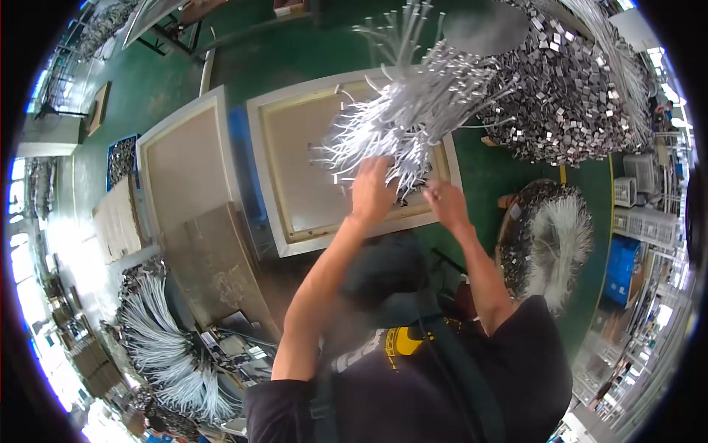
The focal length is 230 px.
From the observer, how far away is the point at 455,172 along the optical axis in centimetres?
69.0

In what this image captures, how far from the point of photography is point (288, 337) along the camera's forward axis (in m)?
0.313

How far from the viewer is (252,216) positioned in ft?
2.370

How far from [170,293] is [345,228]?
0.869 meters

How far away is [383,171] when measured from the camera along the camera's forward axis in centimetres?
40.5

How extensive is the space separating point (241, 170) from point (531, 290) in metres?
1.845

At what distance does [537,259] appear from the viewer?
1.183 meters

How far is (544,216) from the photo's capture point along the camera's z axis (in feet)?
3.922

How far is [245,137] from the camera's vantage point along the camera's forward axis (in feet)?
2.141

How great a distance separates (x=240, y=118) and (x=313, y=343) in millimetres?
711

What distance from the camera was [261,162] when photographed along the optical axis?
0.671 m

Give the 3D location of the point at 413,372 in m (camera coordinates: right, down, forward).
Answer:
(0.056, 0.157, 0.190)

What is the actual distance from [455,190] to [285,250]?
544 millimetres

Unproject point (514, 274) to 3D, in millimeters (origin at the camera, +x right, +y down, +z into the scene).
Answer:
(1020, 362, 1205)

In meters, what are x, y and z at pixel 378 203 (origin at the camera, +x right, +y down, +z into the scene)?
(0.034, -0.027, 0.397)

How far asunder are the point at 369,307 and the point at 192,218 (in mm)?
655

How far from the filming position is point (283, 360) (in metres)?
0.279

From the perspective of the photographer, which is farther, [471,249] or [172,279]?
[172,279]

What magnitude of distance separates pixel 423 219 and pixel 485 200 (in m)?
0.980

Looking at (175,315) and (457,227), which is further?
(175,315)
